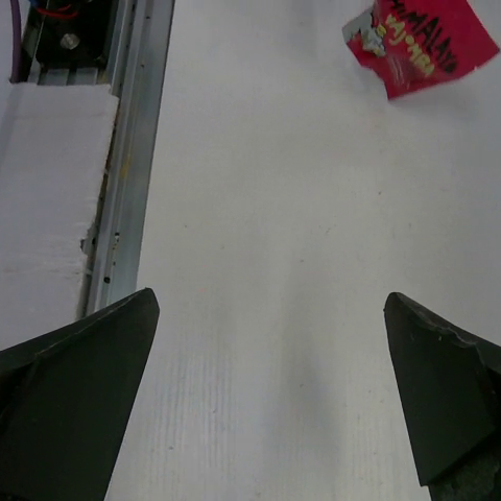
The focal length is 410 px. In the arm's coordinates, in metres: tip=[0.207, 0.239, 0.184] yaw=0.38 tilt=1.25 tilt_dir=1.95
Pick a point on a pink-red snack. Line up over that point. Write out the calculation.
Pink-red snack: pixel (420, 44)
Spot straight below the gripper: (281, 358)
Gap right in the picture ≈ 0.101 m
Gap up in the picture ≈ 0.214 m
Picture right, in the arm's axes = (cos(yaw), sin(yaw)) = (cos(0.38), sin(0.38)) = (0.929, 0.371)
Picture up, in the arm's axes = (-sin(yaw), cos(yaw)) = (-0.371, 0.929)
Move = gap right × picture right + gap up × picture up = 0.101 × (0.929, 0.371) + 0.214 × (-0.371, 0.929) = (0.014, 0.236) m
New position = tip + move = (0.207, 0.239) + (0.014, 0.236) = (0.221, 0.475) m
Distance to move = √(0.014² + 0.236²) = 0.236 m
Lined up to begin with (within 0.02 m)? 0.236 ≥ 0.02, so no
